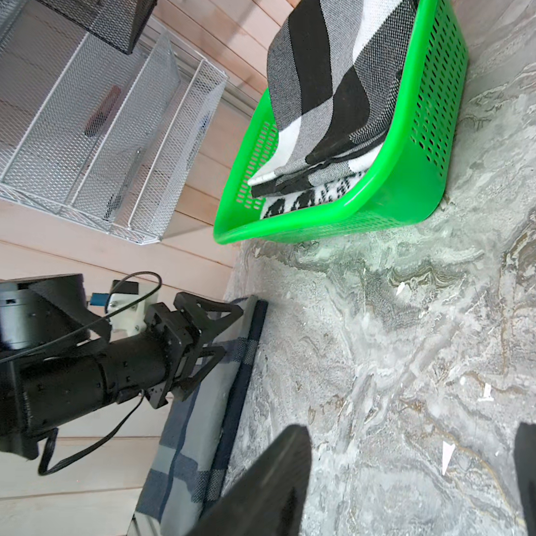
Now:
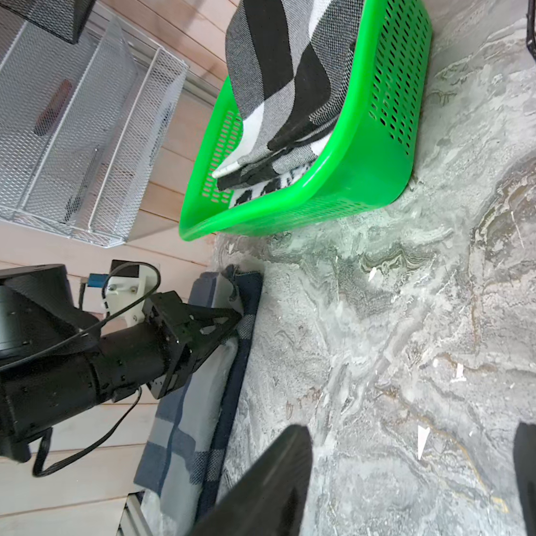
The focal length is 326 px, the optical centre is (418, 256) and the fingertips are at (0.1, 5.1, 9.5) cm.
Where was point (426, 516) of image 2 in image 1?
[448, 531]
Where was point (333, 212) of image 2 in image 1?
[365, 226]
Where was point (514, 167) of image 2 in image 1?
out of view
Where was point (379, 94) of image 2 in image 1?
[419, 118]
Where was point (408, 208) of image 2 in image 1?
[439, 227]
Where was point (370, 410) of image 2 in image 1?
[395, 422]
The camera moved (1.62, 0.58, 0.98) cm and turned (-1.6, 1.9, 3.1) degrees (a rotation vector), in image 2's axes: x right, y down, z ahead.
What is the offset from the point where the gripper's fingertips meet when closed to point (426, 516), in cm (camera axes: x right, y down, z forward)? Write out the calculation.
Match in image 1: (448, 531)
Lens distortion: small
Without the rotation = (448, 531) rotated by (1.6, -1.9, -3.1) degrees = (451, 513)
Shift in x = 451 - 426 = 25 px
Pixels from centre = 451 - 418 = 33 px
Depth = (focal length · move right - pixels from centre · move ahead) / shift = (326 · 1.62 - 33 · 0.98) / 25 = (528.12 - 32.34) / 25 = 495.78 / 25 = 19.8 cm
Right of the camera ≈ 0.5 cm
Down from the camera ≈ 14.7 cm
From the fingertips = (right, down, depth) - fingertips = (0.5, 14.7, 19.8) - (0.1, 5.1, 9.5) = (0.4, 9.6, 10.3) cm
Between the fingers? no
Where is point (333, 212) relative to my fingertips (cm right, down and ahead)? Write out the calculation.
Match in image 1: (365, 226)
Lens distortion: small
Without the rotation = (365, 226) rotated by (1.6, -1.9, -3.1) degrees = (352, 220)
Shift in x = 352 - 333 = 19 px
Pixels from centre = 352 - 418 = -66 px
Depth = (focal length · move right - pixels from centre · move ahead) / shift = (326 · 1.62 - (-66) · 0.98) / 19 = (528.12 - (-64.68)) / 19 = 592.8 / 19 = 31.2 cm
Right of the camera ≈ -8.1 cm
Down from the camera ≈ -3.9 cm
From the fingertips = (right, down, depth) - fingertips = (-8.1, -3.9, 31.2) - (0.1, 5.1, 9.5) = (-8.2, -9.0, 21.7) cm
Between the fingers? no
